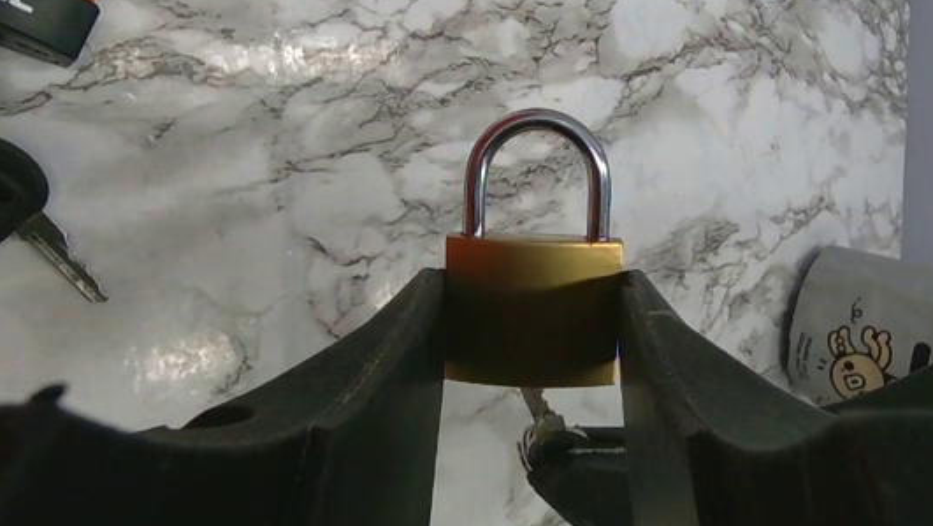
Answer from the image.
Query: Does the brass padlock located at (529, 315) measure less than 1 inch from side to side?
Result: No.
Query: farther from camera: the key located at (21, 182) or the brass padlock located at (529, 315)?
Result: The key.
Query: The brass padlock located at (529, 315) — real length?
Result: Around 2.2 inches.
